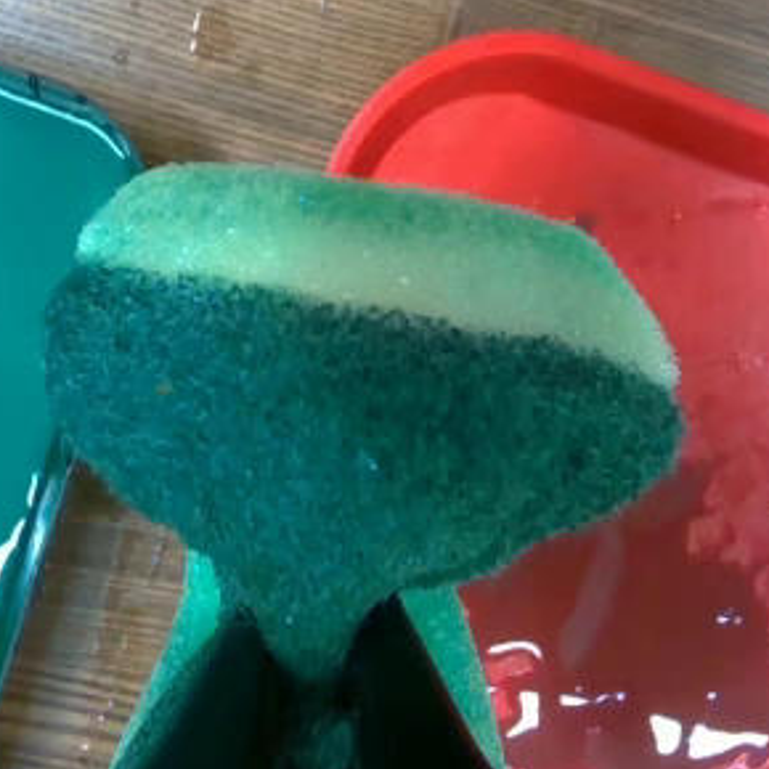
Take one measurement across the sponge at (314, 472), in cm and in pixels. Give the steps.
Actual span ≈ 4.9 cm
Endpoints: (87, 460), (641, 490)
Apparent span = √((641 - 87)² + (490 - 460)²) = 555 px
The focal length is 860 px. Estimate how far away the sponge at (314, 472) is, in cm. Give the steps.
Distance = focal length × actual span / apparent span = 860 × 4.9 / 555 = 7.6 cm
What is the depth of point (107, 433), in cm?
7.4
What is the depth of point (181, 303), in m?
0.070
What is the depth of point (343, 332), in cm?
6.9
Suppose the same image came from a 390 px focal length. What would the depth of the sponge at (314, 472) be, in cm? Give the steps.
Distance = focal length × actual span / apparent span = 390 × 4.9 / 555 = 3.4 cm
